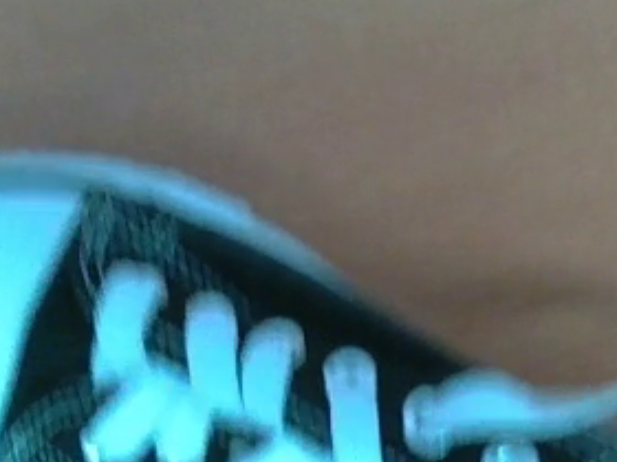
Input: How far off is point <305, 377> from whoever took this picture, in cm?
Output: 15.9 centimeters.
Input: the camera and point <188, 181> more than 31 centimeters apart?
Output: No.
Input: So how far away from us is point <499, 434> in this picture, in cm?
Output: Approximately 14.6 centimeters.
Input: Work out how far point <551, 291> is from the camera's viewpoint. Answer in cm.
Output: Estimated at 20.0 centimeters.
